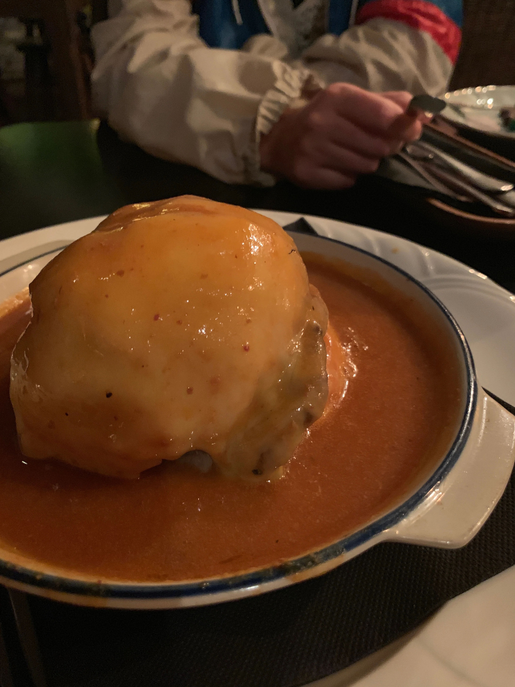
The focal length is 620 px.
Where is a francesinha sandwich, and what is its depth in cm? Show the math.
Position in the image: (172, 344)
Edges: (10, 385), (323, 308)
Size in pixels = √((323 - 10)² + (385 - 308)²) = 322 px
Actual size ≈ 12.0 cm
Distance = focal length × actual size / size in pixels = 620 × 12.0 / 322 = 23.1 cm
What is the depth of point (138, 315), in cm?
22.4
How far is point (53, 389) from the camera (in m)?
0.228
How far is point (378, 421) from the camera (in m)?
0.260
